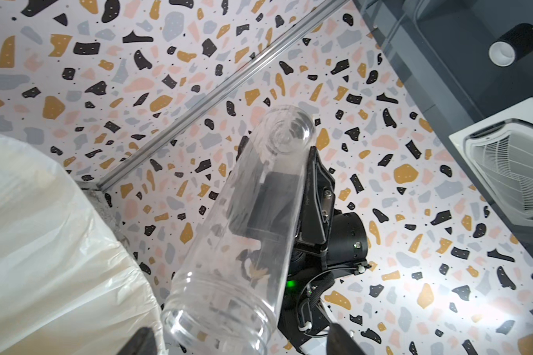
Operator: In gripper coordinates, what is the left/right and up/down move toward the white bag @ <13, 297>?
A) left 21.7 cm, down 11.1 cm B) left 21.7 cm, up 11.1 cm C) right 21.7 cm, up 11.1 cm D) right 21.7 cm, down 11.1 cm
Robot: A
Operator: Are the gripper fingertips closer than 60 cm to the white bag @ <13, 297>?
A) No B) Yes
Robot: B
